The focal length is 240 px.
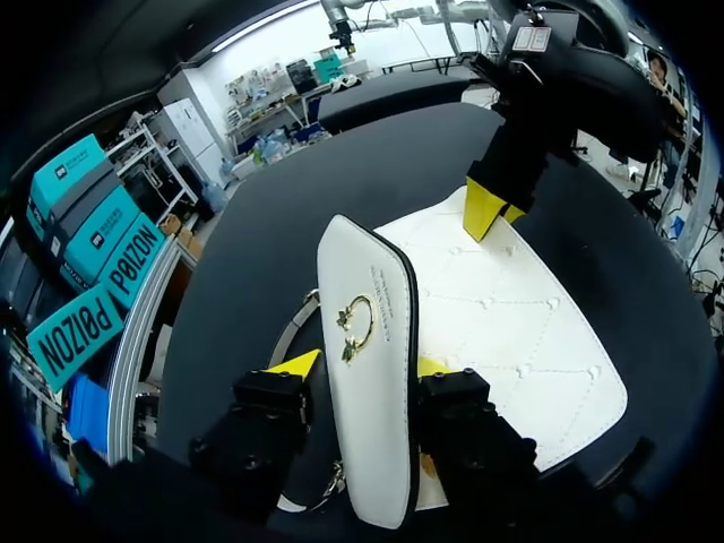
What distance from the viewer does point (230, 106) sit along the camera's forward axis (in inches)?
138.22

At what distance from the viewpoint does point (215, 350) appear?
239 millimetres

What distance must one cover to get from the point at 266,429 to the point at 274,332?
176 millimetres

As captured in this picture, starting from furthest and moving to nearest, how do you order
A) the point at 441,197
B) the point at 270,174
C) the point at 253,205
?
the point at 270,174 > the point at 253,205 > the point at 441,197

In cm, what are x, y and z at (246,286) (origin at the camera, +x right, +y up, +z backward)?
(-15.3, -2.3, -29.2)

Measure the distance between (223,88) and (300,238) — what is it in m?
5.37

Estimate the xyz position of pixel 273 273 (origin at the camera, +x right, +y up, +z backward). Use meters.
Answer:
(-0.111, -0.004, -0.289)

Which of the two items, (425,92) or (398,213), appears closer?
(398,213)

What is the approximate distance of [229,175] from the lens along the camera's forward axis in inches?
140.84

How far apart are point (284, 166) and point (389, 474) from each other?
64.2 centimetres

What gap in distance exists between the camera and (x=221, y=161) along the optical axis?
3.57 metres

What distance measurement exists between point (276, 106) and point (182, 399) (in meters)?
4.86

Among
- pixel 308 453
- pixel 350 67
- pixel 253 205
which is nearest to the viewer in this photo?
pixel 308 453

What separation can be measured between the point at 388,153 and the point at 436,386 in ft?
1.35

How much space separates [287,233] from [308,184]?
14.0 centimetres

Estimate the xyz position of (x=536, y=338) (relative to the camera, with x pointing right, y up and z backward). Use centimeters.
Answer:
(9.5, -3.8, -10.1)

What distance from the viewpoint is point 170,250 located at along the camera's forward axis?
68.5cm

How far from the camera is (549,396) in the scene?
7.8cm

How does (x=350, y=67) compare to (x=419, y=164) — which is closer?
(x=419, y=164)

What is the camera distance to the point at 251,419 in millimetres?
66

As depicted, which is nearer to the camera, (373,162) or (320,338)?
(320,338)

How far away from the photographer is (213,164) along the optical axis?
3345mm

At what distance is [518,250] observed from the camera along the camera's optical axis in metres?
0.13
